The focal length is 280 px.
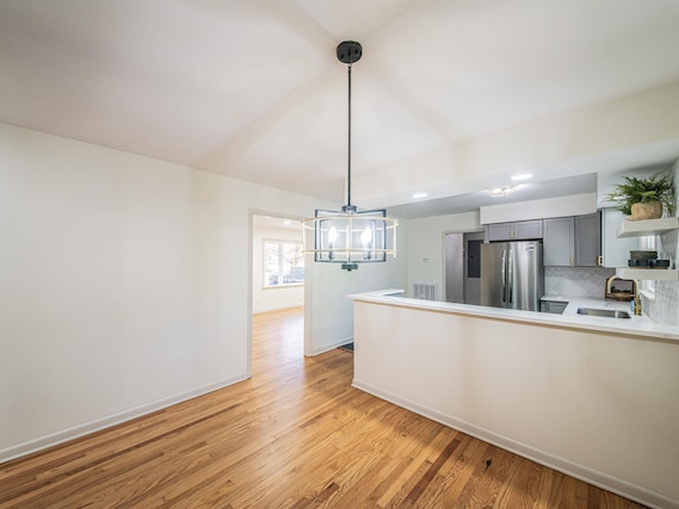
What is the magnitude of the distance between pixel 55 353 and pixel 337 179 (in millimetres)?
3020

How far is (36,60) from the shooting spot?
56.9 inches

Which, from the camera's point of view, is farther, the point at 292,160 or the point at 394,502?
the point at 292,160

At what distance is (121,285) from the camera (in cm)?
249

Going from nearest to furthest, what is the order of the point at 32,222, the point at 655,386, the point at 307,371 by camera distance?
the point at 655,386 < the point at 32,222 < the point at 307,371

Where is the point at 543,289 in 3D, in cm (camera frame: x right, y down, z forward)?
(326, 55, 440)

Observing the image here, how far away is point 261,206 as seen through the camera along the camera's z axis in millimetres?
3523

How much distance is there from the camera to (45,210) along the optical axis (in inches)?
84.4

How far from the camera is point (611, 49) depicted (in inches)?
52.7

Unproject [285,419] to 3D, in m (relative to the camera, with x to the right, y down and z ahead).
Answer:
(-0.49, 1.49, 2.52)

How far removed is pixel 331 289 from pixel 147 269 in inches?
98.9

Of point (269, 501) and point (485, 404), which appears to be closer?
point (269, 501)

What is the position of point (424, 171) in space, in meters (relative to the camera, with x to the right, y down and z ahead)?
(0.80, -0.79, 2.61)

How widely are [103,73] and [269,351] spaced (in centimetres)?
384

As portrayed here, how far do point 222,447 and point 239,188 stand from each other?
2.56 meters

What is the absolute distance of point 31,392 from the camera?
2.09 metres

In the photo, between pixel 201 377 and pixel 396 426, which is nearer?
pixel 396 426

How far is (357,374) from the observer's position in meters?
3.19

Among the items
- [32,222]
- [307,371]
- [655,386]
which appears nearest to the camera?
[655,386]

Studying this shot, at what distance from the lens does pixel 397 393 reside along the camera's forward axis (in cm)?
281

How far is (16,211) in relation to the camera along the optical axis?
2.04 metres

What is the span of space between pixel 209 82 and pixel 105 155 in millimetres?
1442

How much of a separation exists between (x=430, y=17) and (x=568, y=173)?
1.70 metres
